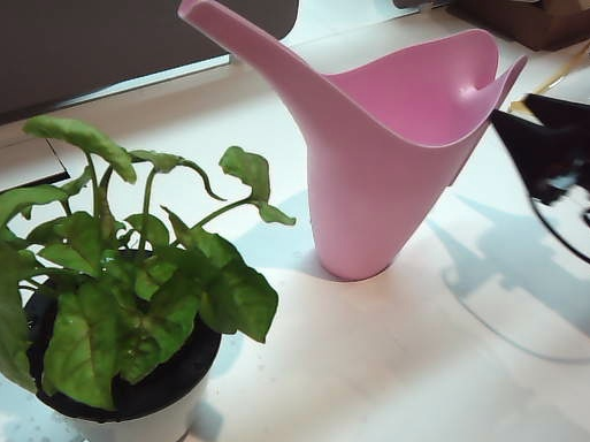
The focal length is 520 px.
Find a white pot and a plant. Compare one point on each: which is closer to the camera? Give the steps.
White pot: at (144, 436), depth: about 35.8 cm
Plant: at (129, 304), depth: about 26.7 cm
Compare the depths: 26.7 < 35.8
Closer: plant
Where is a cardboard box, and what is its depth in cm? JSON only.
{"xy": [549, 23], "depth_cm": 85.6}
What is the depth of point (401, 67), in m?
0.471
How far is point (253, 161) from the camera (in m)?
0.314
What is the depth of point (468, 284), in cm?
55.7
